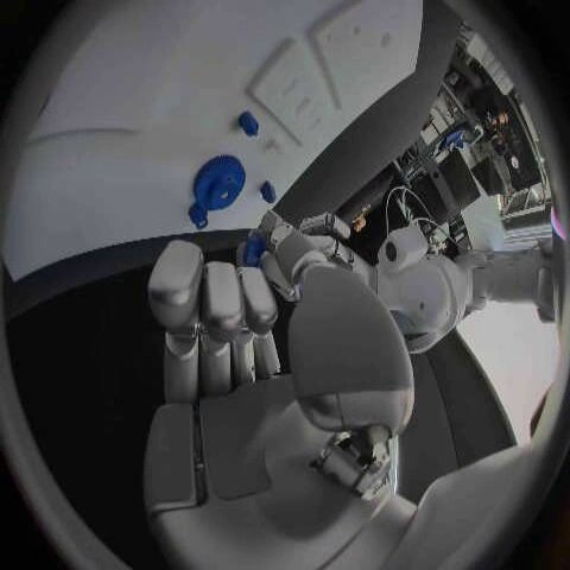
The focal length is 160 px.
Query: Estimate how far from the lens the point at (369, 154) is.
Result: Maybe 12.8 in.
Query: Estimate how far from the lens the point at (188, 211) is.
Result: Maybe 6.6 in.
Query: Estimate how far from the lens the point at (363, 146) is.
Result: Maybe 10.8 in.
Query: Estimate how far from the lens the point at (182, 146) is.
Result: Maybe 3.9 in.
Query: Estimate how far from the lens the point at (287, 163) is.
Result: Maybe 8.2 in.
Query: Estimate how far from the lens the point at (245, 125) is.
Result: Maybe 4.4 in.
